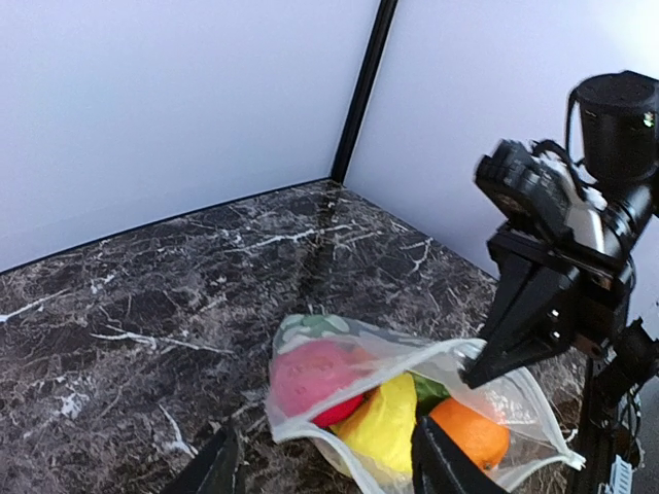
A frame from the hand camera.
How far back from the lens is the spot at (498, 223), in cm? 71.1 centimetres
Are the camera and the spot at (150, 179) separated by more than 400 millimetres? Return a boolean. true
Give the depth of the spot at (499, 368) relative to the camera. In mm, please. 184 millimetres
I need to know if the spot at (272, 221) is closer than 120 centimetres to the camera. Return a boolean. true
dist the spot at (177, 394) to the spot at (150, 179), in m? 0.358 metres
